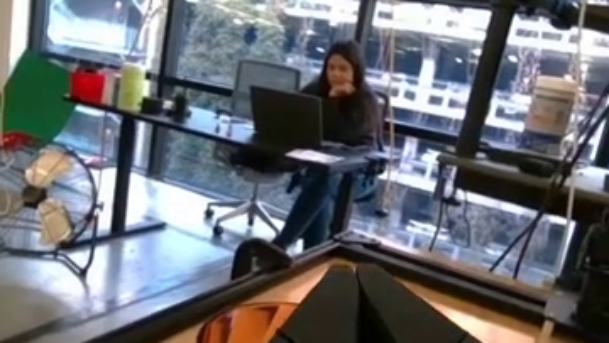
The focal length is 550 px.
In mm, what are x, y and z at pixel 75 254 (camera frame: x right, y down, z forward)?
(-1117, 405, 2615)

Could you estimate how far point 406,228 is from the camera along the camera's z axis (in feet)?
11.15

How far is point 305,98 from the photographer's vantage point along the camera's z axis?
93.50 inches

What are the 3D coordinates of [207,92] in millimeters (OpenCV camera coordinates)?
(-705, -570, 3971)

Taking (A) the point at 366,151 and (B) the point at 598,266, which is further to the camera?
(A) the point at 366,151

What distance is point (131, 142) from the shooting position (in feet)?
9.63

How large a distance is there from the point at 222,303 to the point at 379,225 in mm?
2880

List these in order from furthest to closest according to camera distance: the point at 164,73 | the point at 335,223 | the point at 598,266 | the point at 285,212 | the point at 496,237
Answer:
the point at 164,73 > the point at 285,212 > the point at 496,237 > the point at 335,223 > the point at 598,266

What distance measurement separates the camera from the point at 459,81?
3.38 m

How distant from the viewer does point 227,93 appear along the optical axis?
3.94m

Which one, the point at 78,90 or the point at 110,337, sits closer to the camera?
the point at 110,337

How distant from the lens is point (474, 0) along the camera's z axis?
328.0 centimetres

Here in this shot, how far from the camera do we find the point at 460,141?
1231mm

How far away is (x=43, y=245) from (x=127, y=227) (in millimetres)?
651

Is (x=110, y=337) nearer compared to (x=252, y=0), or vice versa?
(x=110, y=337)

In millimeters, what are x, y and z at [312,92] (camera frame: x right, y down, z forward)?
(38, -419, 2942)

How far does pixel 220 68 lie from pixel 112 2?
3.606ft

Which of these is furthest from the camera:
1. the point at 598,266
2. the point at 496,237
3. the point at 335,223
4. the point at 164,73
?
the point at 164,73

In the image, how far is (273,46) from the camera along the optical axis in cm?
379.0

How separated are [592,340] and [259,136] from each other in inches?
76.64

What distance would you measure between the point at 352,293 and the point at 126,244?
3.00 meters

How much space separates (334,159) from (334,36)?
5.445 feet

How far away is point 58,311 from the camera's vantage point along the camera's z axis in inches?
81.18
